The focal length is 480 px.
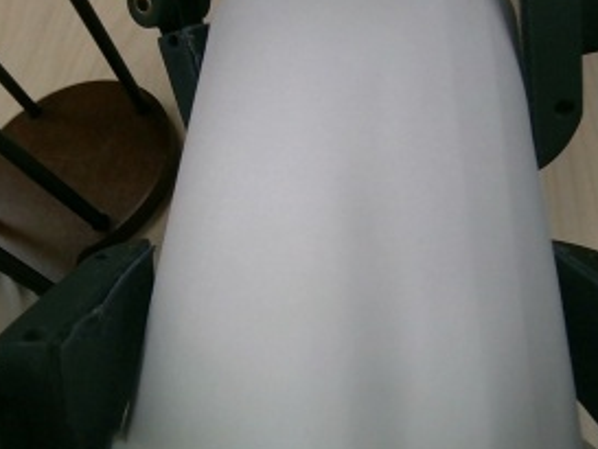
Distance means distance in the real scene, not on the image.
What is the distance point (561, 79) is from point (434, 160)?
3.7 centimetres

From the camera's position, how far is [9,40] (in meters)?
0.312

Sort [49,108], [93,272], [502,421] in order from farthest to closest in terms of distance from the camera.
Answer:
1. [49,108]
2. [93,272]
3. [502,421]

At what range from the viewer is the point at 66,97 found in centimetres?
25.4

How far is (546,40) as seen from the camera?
0.077m

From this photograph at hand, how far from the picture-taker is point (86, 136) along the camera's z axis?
23.7 centimetres

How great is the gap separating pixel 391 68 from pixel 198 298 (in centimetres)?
3.9

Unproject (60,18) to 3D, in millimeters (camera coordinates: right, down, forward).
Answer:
(-158, -136, 314)

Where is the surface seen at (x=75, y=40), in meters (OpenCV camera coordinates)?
(-0.141, -0.116, 0.300)

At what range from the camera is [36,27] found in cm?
31.4

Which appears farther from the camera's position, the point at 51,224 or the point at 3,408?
the point at 51,224

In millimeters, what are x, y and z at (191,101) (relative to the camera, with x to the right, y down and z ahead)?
(-27, -31, 119)

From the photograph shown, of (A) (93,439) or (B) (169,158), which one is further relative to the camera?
(B) (169,158)

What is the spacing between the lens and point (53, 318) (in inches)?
2.57

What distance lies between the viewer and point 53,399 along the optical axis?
0.199 ft

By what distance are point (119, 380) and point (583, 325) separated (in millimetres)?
72

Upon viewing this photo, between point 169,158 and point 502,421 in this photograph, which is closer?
point 502,421

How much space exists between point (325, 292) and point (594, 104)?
0.648 ft

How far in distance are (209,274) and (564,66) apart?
0.215ft

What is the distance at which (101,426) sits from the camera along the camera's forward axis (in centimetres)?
6.9

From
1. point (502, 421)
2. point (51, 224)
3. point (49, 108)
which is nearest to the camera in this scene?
point (502, 421)

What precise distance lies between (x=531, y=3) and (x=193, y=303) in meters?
0.069

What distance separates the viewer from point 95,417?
67 millimetres
